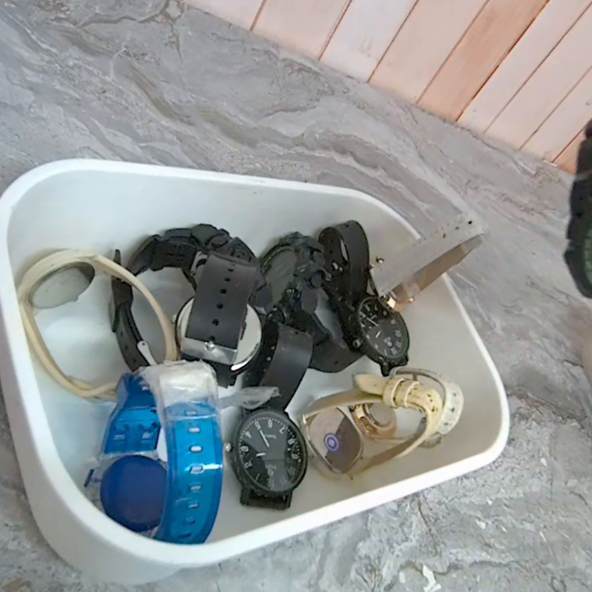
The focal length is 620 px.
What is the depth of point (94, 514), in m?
0.183
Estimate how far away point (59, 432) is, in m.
0.253
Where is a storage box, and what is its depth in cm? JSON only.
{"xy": [87, 202], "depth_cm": 26.2}
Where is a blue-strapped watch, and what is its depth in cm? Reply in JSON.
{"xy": [178, 495], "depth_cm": 19.8}
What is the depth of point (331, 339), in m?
0.326
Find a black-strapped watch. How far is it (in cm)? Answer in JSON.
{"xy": [373, 328], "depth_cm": 34.2}
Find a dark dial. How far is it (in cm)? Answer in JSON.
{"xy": [270, 442], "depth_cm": 29.4}
